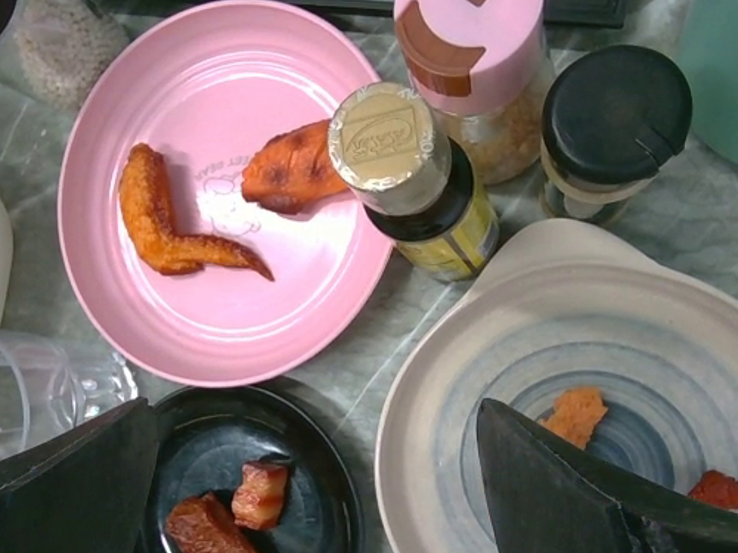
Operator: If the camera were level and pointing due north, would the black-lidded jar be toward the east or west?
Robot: east
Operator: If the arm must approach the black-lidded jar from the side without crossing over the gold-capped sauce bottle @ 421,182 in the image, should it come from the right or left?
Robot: right
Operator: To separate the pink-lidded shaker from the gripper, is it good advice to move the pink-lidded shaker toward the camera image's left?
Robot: no
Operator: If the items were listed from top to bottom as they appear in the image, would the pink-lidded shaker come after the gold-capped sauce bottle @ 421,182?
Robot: no
